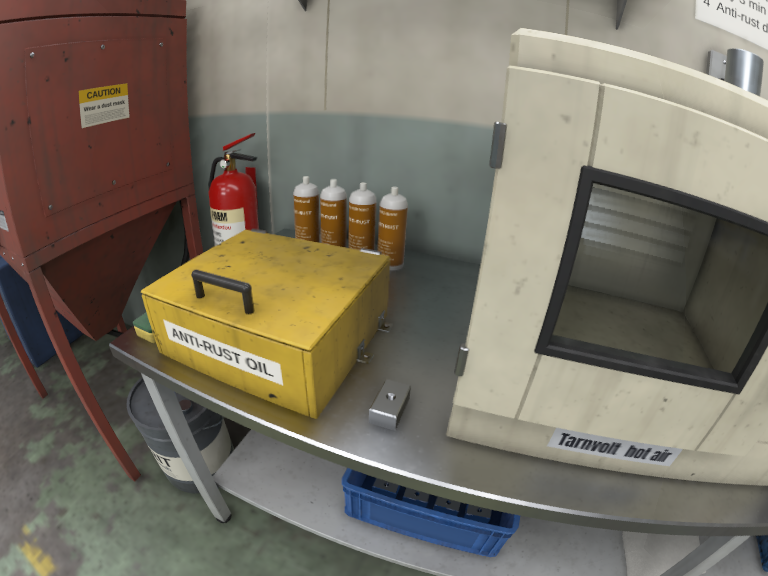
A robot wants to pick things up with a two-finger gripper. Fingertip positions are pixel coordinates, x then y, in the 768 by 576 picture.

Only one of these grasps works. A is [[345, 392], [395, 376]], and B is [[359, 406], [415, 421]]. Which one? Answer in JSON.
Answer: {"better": "B", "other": "misses"}

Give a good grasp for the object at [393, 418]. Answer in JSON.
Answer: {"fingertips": [[369, 402], [410, 414]]}

